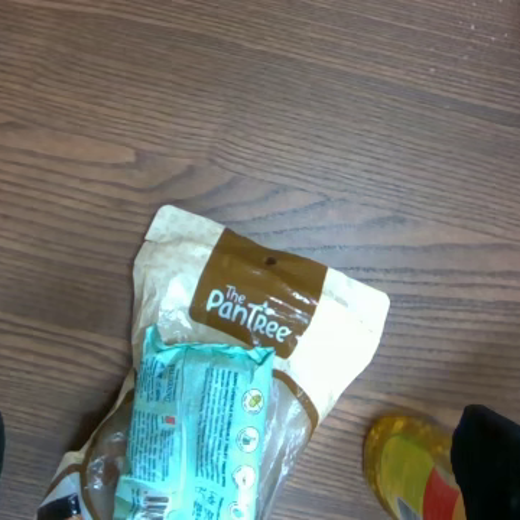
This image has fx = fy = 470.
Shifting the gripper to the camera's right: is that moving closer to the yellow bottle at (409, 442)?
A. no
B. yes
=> B. yes
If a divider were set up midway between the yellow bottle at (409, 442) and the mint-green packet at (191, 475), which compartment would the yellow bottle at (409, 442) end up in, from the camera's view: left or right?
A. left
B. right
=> B. right
